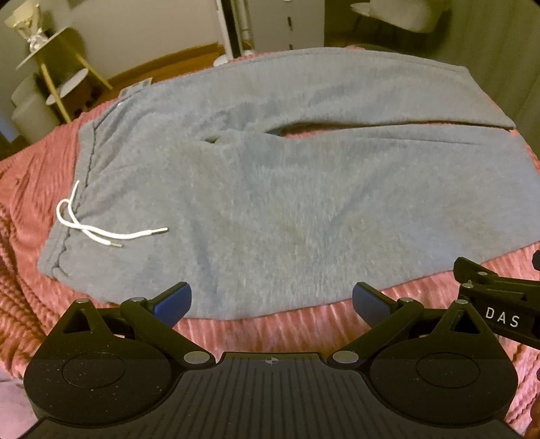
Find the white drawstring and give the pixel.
(101, 230)

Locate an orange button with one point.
not in this picture

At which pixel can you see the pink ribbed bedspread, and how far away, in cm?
(270, 331), 24.8 cm

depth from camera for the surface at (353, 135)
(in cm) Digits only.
33.7

